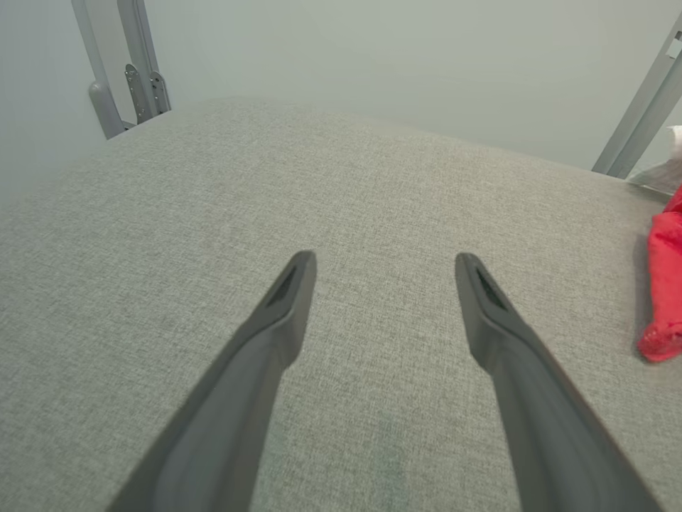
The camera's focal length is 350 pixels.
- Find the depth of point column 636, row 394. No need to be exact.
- Looks like 168 millimeters.
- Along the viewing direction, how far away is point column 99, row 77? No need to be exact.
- The camera is 691 millimeters from point column 99, row 77.
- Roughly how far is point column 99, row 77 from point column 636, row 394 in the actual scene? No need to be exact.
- My estimate is 923 millimeters.
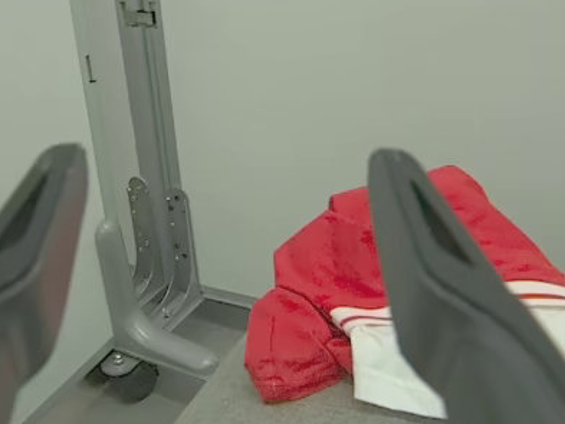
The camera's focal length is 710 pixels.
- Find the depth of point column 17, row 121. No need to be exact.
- Looks like 703 millimeters.
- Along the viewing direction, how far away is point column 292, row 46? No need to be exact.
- The camera is 825 millimeters from point column 292, row 46.
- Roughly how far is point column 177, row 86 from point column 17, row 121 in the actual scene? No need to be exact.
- My estimate is 259 millimeters.
